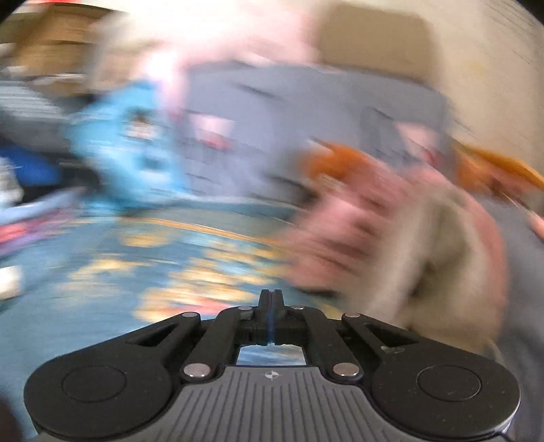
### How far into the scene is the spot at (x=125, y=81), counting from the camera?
85.0 cm

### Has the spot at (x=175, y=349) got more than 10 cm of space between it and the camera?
no

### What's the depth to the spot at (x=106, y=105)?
60.2 cm

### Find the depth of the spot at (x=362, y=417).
3.8 cm

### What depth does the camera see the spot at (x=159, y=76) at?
65.2 cm

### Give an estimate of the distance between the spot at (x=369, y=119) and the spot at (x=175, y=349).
70.8 cm

